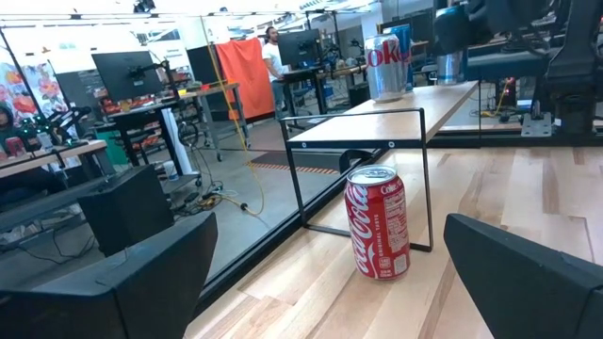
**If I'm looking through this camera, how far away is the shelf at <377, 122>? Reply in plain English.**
The z-distance from the camera to the shelf at <377, 122> is 0.4 m.

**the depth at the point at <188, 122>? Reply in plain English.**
Along the camera's viewing axis, the point at <188, 122> is 4.5 m out.

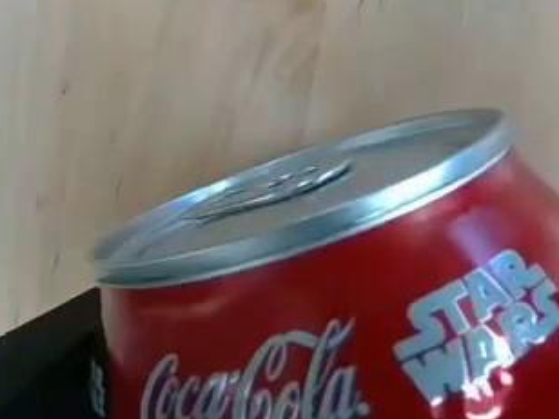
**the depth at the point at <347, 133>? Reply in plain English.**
Along the camera's viewing axis, the point at <347, 133> is 0.1 m out.

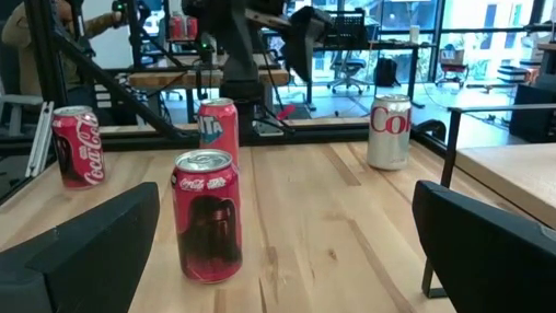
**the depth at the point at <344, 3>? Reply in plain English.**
Along the camera's viewing axis, the point at <344, 3> is 4.3 m out.

